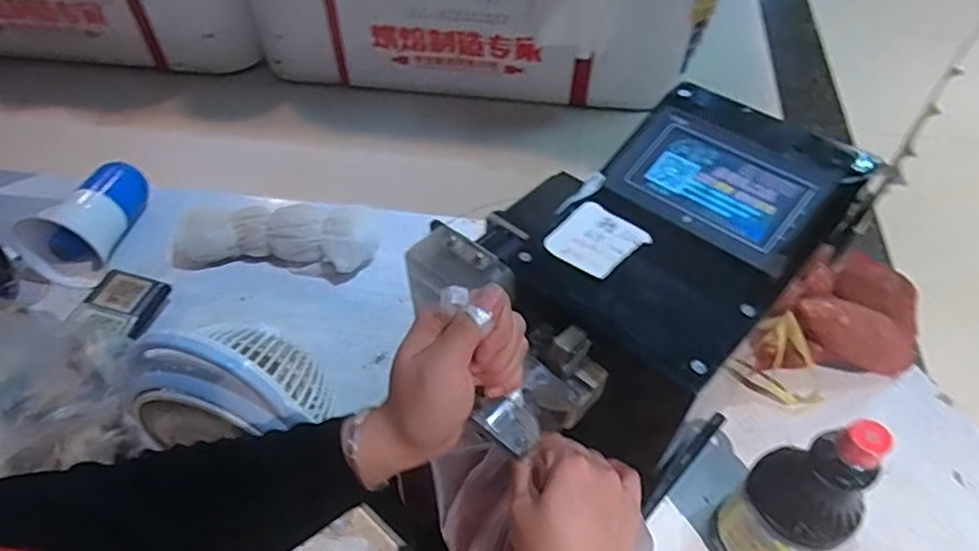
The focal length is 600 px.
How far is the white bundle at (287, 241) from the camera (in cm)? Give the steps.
Opposite edges: (175, 232), (377, 245)
Real size ≈ 31.7 cm
Size in the image = √((377 - 175)² + (245 - 232)²) = 202 px
Distance = focal length · real size / size in the image = 600 · 31.7 / 202 = 94.2 cm
